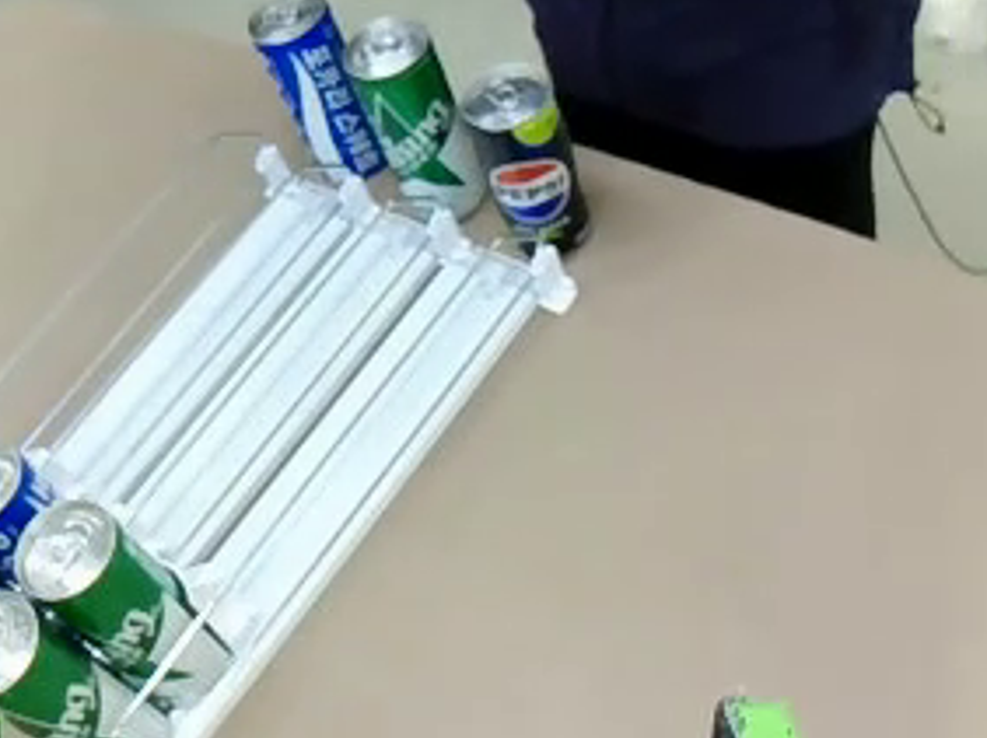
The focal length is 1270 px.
Edge to edge, how wide is the Pepsi can at [516, 120]?
4.7 centimetres
Give the 3D distance separating the Pepsi can at [516, 120] and the green can at [82, 568].
32.1 centimetres
Estimate the camera's range to the Pepsi can at [516, 120].
66.9 centimetres
Determine the physical width of the green can at [82, 568].
4.7 centimetres
Tell me the distance from the viewpoint to the green can at [82, 568].
54.8 centimetres
